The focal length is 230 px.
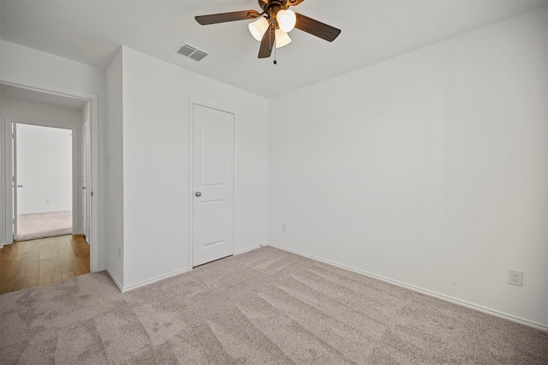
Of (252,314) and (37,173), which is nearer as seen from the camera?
(252,314)

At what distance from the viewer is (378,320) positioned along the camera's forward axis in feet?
6.30

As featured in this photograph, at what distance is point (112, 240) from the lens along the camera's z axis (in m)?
2.68

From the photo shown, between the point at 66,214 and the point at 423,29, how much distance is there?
874cm

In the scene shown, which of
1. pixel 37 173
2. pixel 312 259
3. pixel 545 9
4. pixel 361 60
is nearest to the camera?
pixel 545 9

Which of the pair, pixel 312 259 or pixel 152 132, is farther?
pixel 312 259

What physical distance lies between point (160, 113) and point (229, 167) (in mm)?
1148

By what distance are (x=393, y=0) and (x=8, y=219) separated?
5845 mm

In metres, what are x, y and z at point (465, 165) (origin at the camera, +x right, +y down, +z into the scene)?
(1.75, -0.15, 2.12)

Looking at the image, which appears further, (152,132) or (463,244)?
(152,132)

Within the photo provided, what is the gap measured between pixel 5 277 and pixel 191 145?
2.53 meters

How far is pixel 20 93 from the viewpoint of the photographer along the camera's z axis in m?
3.31

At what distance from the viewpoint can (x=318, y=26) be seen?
5.23 ft

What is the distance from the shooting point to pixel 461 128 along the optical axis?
213 cm

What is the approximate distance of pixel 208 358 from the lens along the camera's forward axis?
1507mm

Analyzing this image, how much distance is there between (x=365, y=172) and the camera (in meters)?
2.78

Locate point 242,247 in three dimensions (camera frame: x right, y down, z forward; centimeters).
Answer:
(-48, 100, 358)

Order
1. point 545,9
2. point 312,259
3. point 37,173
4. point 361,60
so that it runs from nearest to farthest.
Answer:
point 545,9 → point 361,60 → point 312,259 → point 37,173

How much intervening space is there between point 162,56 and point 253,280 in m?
2.68

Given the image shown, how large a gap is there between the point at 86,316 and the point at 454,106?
374 centimetres

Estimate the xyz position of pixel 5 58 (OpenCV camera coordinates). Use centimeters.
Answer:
(-261, -120, 225)

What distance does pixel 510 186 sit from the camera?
1.92 m

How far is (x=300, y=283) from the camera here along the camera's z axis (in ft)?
8.42
